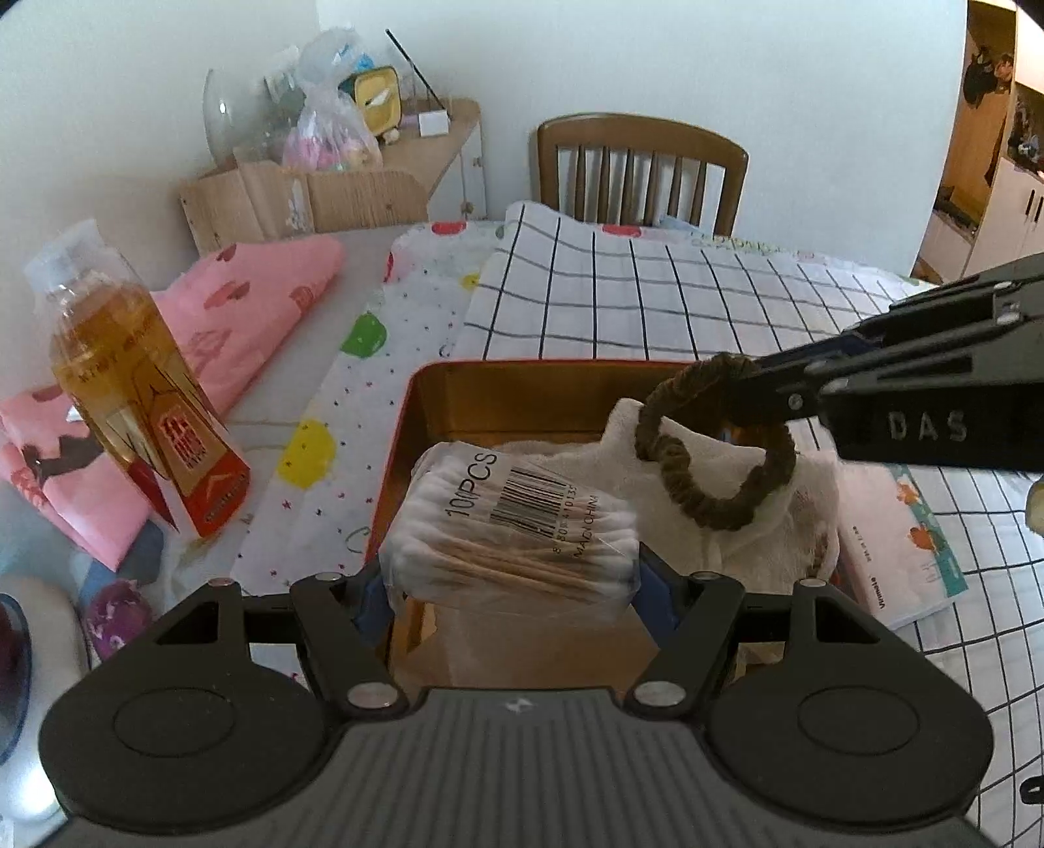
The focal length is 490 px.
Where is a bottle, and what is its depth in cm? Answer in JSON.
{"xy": [117, 360], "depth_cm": 16.4}
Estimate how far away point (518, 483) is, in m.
0.15
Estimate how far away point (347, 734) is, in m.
0.05
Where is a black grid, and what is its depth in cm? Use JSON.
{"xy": [686, 299], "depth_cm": 39.1}
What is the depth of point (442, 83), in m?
0.87
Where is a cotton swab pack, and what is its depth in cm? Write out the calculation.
Position in the image: (491, 531)
Opposite edges: (394, 519), (638, 542)
Apparent size = √((638 - 394)² + (542 - 519)²) = 245 px
True size ≈ 7.0 cm
Distance from the camera = focal length · true size / apparent size = 490 · 7.0 / 245 = 14.0 cm
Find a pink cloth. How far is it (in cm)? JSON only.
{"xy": [233, 307], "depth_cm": 38.6}
